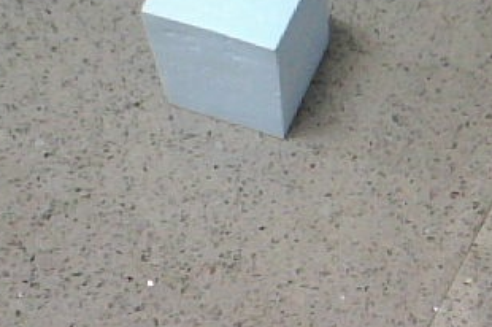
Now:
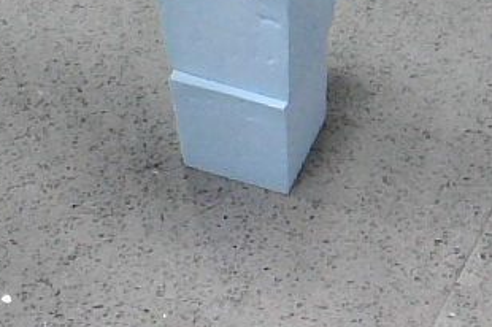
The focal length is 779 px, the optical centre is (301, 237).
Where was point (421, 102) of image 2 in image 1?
[439, 20]
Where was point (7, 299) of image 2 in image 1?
out of view
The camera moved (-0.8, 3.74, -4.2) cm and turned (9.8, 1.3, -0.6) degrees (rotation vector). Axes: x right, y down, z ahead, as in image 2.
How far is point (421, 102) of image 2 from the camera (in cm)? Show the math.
Same point in image 1: (439, 20)
Lens distortion: small
With the camera's turn undone = (439, 20) rotated by (-9.8, -1.3, 0.6) degrees = (418, 160)
Disparity in y = 160 − 102 = 58 px
Pixels from centre = 160 − 237 = -77 px
Depth = (focal length × move down − pixels from centre × move ahead) ÷ disparity = (779 × 3.74 − (-77) × (-4.2)) ÷ 58 = (2913.46 − 323.4) ÷ 58 = 2590.06 ÷ 58 = 44.7 cm
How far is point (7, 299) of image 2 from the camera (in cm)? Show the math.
Same point in image 1: out of view, so can't triangulate
Depth by eye ≈ 36.0 cm
